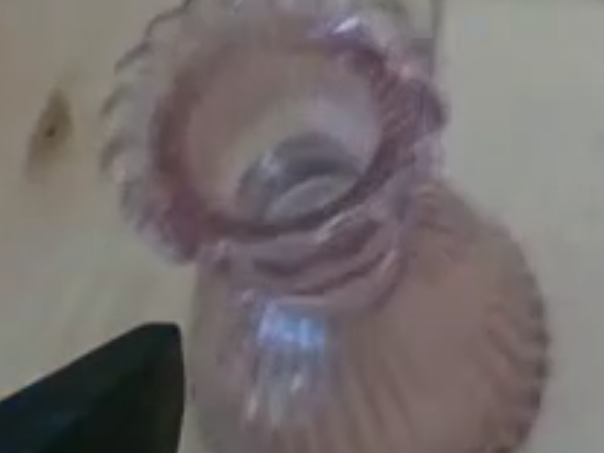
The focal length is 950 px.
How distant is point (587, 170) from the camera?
0.187m

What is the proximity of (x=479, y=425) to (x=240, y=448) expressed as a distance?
0.043m

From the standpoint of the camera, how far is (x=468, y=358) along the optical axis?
0.521ft

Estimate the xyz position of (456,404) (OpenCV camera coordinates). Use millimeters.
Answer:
(27, 30, 161)

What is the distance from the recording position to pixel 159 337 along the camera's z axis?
103 mm

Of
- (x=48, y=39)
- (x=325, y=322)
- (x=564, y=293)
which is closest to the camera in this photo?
(x=325, y=322)

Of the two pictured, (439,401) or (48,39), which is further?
(48,39)

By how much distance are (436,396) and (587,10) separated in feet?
0.316

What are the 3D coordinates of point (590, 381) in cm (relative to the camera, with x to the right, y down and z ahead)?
(5.3, 2.8, 17.0)

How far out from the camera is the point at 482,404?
6.45 inches

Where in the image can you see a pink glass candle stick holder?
(325, 296)

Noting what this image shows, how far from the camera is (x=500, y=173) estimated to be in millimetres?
190

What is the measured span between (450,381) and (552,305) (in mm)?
31

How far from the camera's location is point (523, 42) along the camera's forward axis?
0.662ft

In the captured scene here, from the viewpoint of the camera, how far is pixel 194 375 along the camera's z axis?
18.4 cm

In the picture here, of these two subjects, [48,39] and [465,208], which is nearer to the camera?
[465,208]

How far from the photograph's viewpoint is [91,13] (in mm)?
225

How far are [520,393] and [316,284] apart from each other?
5.8cm
